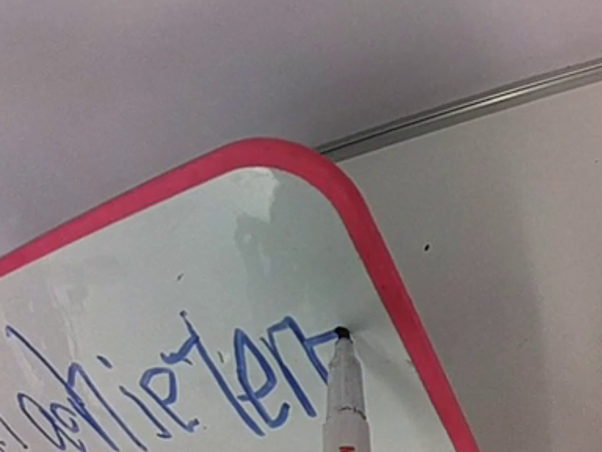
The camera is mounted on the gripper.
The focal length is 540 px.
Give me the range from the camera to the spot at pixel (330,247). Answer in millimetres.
138 mm
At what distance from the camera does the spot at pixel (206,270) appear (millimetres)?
152 mm
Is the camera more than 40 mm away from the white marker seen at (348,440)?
yes
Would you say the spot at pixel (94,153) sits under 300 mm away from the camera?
no
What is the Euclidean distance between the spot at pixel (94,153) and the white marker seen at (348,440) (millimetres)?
650 mm
